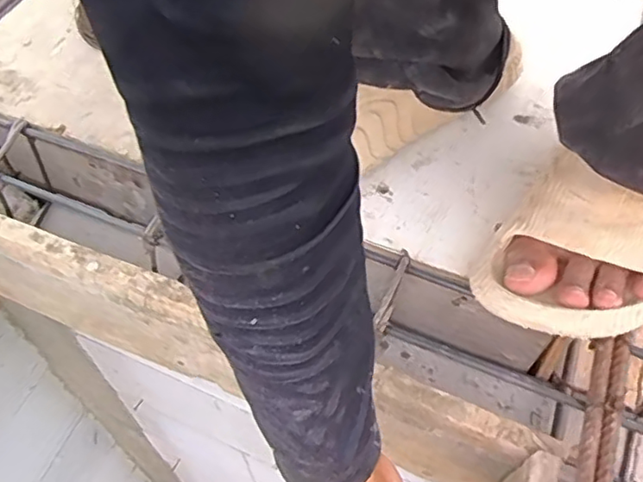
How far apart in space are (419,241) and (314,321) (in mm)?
229

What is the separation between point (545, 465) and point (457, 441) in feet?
0.24

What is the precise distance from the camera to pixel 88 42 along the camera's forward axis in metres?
0.62

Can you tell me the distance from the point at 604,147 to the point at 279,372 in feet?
0.86

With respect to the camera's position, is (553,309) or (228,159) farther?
(553,309)

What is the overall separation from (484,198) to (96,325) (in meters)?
0.40

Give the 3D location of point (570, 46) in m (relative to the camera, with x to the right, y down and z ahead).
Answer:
(0.270, -0.211, 0.692)

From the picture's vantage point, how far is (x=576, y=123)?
0.43 metres

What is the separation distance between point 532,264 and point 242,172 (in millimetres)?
264

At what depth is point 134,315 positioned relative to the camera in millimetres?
538

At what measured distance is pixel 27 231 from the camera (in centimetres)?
50.9

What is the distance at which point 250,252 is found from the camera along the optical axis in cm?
23.9

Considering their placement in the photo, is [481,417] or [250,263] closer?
[250,263]

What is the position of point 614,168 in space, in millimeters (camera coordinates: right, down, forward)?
(178, -43, 384)

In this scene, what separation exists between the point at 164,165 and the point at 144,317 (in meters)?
0.34

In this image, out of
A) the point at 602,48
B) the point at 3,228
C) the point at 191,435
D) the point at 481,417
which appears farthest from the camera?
the point at 191,435

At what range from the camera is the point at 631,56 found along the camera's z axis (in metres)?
0.41

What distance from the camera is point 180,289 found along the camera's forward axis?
1.570ft

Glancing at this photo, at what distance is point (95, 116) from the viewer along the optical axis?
561 millimetres

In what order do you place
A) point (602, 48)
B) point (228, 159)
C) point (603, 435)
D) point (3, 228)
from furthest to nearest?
point (602, 48) → point (3, 228) → point (603, 435) → point (228, 159)

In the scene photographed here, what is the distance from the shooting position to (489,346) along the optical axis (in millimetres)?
515

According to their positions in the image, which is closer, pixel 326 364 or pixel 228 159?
pixel 228 159

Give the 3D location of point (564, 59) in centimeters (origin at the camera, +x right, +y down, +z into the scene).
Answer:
(26.7, -19.9, 69.9)
